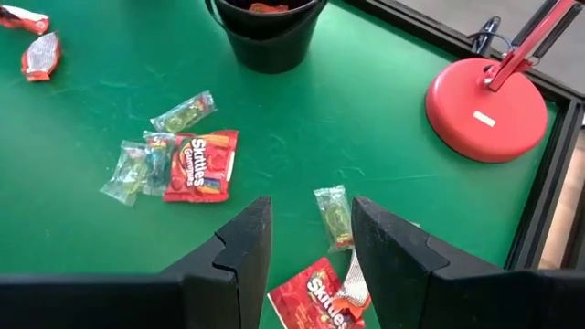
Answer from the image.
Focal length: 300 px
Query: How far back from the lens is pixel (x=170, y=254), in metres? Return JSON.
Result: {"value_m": 0.323}
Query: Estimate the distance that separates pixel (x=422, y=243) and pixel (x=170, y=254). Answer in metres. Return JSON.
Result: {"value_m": 0.312}
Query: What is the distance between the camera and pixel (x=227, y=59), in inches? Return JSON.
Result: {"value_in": 16.7}
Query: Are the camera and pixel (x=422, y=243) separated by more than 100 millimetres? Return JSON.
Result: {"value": false}
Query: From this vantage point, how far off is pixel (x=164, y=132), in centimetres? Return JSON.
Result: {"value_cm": 37.6}
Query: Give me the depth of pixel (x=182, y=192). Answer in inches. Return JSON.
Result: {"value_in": 13.2}
